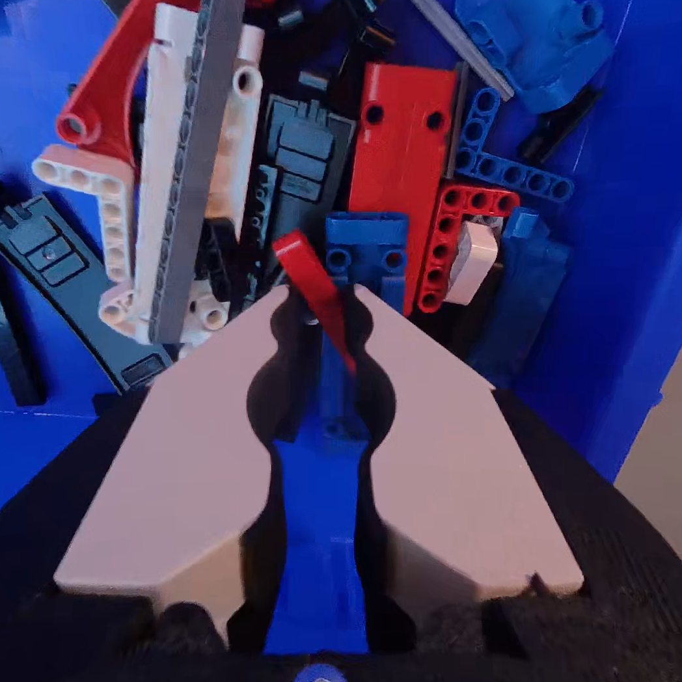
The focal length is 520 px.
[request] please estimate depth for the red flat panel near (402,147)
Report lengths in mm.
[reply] The red flat panel near (402,147) sits about 141 mm away.
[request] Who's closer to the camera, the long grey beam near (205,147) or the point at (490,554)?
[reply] The closer one is the point at (490,554).
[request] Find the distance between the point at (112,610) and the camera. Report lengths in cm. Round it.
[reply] Around 6 cm.
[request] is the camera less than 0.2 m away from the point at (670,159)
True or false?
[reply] True
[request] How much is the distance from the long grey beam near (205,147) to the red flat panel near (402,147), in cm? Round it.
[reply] ~5 cm
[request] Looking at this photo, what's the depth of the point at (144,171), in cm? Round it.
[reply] Looks like 13 cm.
